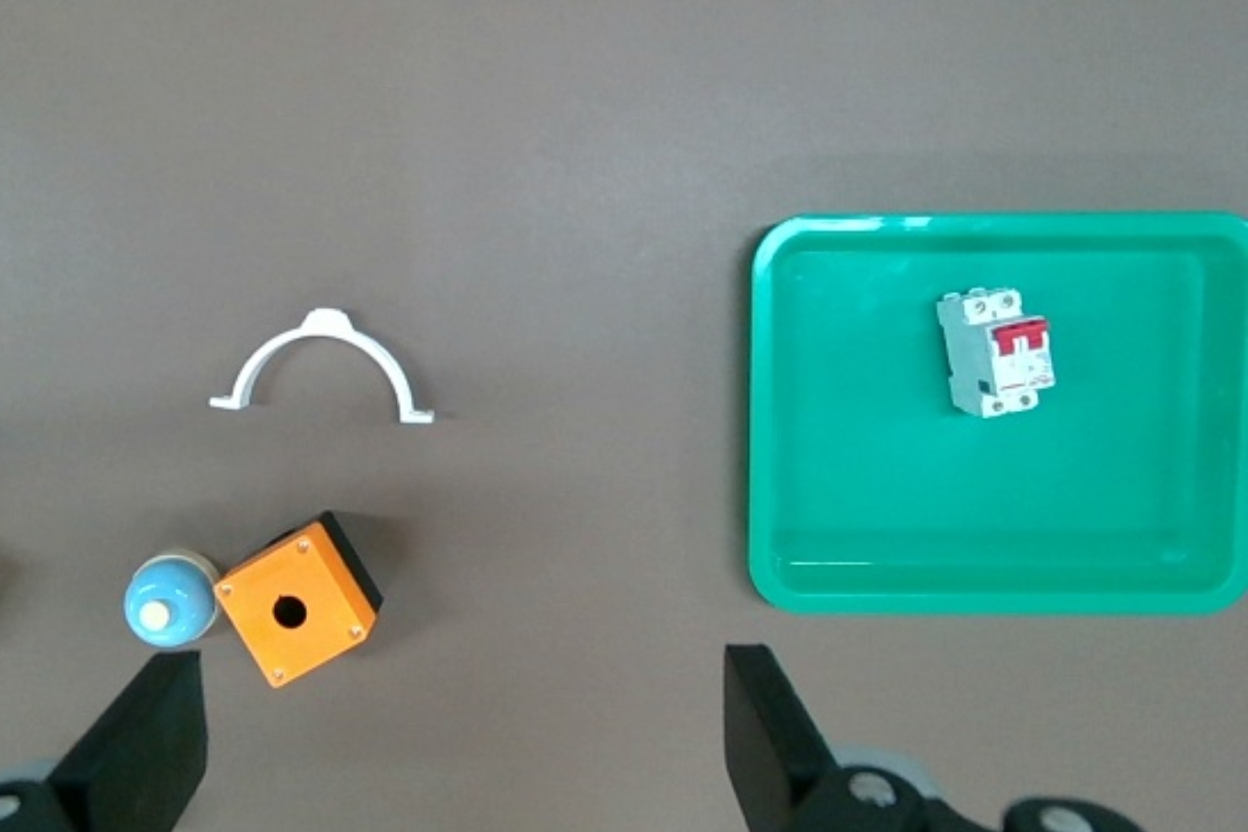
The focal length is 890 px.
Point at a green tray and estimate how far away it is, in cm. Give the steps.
Position in the image: (1098, 499)
Edges: (998, 216), (998, 611)
Size in the image = 611 - 216 = 395 px
Actual size ≈ 26.2 cm
Distance from the camera = focal length × actual size / size in the image = 890 × 26.2 / 395 = 59.0 cm
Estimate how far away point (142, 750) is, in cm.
12.5
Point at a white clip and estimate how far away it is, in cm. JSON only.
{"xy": [325, 321], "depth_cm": 59.7}
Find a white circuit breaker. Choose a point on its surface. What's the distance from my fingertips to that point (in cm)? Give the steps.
Where the fingertips would meet: pixel (463, 664), depth ≈ 16.4 cm
White circuit breaker: pixel (1002, 366), depth ≈ 53.4 cm
Ahead = object depth - fingertip depth = 53.4 - 16.4 = 37.0 cm
Right of the fingertips ≈ 30.2 cm
Down from the fingertips ≈ -4.5 cm
Distance = √(ahead² + right² + down²) = √(37.0² + 30.2² + (-4.5)²) = 48.0 cm
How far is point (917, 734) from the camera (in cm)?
61.8
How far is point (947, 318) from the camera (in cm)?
58.1
